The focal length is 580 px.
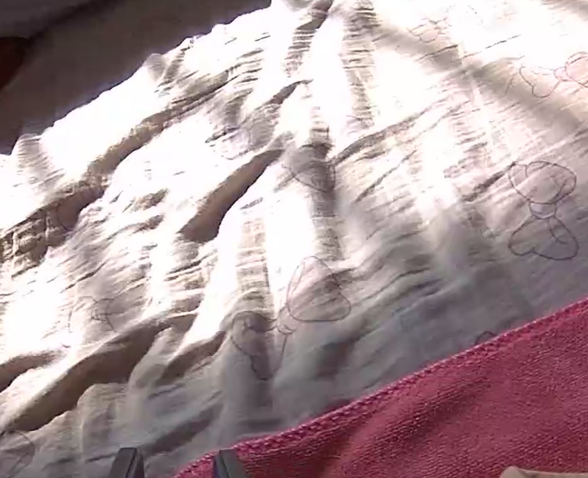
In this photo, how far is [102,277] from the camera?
0.936 ft

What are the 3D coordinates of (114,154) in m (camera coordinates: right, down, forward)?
(-0.111, -0.056, 0.356)

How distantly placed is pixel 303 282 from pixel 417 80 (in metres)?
0.15

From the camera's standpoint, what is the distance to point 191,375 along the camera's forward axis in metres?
0.23

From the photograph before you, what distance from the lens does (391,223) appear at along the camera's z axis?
25.7cm

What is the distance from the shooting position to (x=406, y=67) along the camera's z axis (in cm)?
33.4

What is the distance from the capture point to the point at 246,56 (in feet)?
1.30

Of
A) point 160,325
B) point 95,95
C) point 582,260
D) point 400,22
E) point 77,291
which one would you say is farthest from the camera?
point 95,95

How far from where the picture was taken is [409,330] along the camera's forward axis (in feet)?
0.71

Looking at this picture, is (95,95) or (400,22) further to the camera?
(95,95)

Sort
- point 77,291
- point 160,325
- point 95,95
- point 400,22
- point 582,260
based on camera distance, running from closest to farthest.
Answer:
point 582,260
point 160,325
point 77,291
point 400,22
point 95,95

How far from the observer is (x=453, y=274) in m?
0.23

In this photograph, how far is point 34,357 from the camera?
259 millimetres

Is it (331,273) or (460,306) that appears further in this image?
(331,273)

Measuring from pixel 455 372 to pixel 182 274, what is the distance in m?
0.14

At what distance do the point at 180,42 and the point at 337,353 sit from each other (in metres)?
0.32

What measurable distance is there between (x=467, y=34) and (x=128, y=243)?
0.24 metres

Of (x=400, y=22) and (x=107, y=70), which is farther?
(x=107, y=70)

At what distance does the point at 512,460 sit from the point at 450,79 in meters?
0.22

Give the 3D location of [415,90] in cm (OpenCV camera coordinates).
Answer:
(6.9, -8.3, 31.6)

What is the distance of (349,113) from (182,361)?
164mm

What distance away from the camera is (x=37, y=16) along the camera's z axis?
0.55m

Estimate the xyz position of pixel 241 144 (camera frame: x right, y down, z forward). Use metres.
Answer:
(-0.028, -0.053, 0.326)
